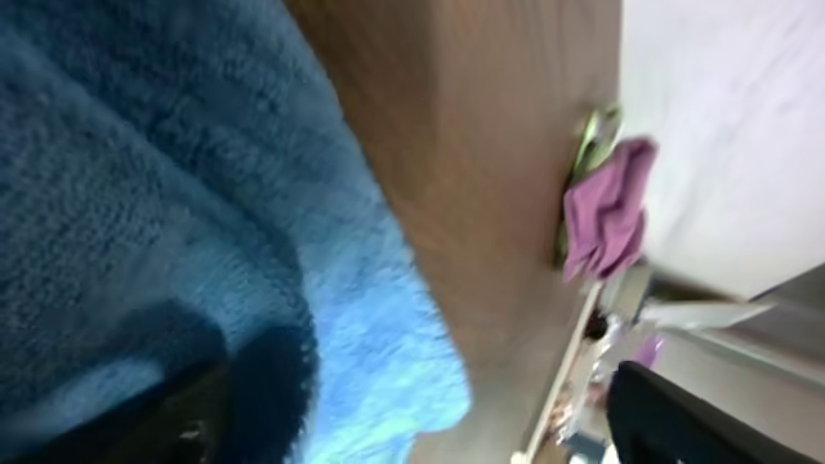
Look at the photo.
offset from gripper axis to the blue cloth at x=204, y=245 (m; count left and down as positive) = (+0.04, -0.03)
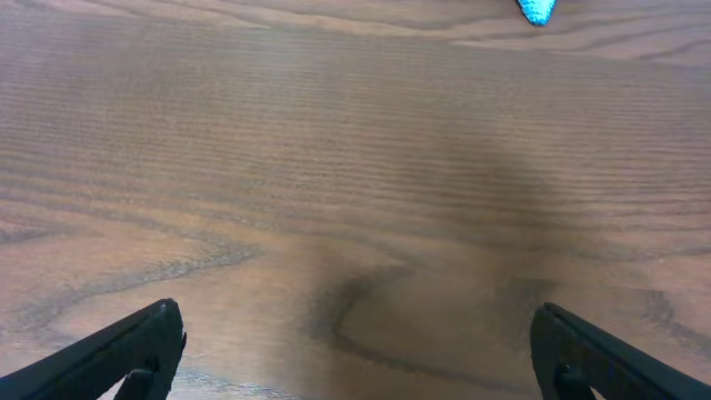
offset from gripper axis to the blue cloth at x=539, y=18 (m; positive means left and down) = (-0.15, -0.08)
